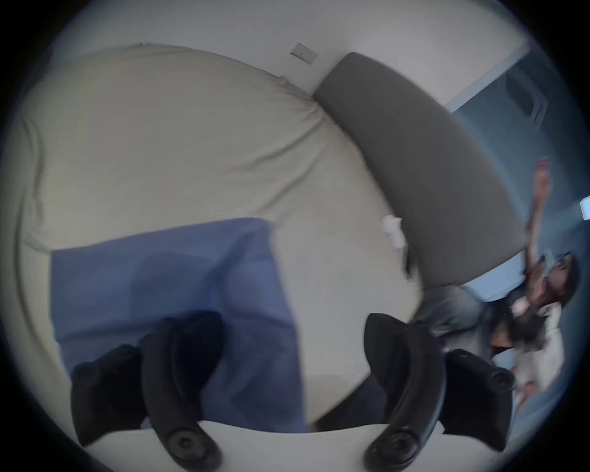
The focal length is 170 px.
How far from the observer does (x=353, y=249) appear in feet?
1.16

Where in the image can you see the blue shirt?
[172, 286]

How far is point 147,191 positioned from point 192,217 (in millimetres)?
69

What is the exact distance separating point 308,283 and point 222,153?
248 millimetres

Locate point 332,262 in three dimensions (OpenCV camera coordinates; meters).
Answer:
(0.065, 0.044, 0.293)

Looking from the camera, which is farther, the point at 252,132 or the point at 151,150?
the point at 252,132

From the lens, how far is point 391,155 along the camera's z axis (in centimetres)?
64.2

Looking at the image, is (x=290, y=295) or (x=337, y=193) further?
(x=337, y=193)

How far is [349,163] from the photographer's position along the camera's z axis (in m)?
0.61

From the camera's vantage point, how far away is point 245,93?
434 millimetres

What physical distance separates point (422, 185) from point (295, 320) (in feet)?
2.24

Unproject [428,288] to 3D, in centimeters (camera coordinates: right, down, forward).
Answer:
(51.8, 20.1, 53.0)

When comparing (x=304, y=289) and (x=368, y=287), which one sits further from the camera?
(x=368, y=287)

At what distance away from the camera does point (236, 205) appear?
22.5 centimetres

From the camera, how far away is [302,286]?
0.23m

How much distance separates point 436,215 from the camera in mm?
514

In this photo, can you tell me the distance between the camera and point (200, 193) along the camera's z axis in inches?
7.83

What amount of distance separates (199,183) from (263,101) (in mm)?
462
